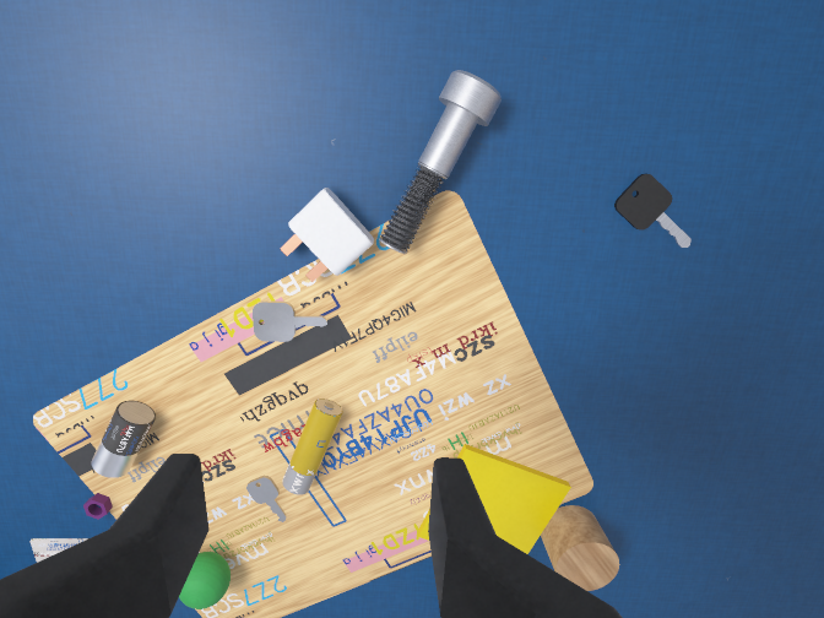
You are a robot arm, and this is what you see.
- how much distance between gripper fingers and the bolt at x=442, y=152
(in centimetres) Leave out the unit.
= 21.6
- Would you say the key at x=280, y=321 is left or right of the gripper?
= left
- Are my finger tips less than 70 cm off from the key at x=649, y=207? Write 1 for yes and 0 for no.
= 1
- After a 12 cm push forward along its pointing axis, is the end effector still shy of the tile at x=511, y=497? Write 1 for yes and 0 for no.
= 1
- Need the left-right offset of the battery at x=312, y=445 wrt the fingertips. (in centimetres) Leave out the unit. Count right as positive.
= -3.3
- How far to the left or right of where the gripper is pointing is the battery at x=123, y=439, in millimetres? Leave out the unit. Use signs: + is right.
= -160
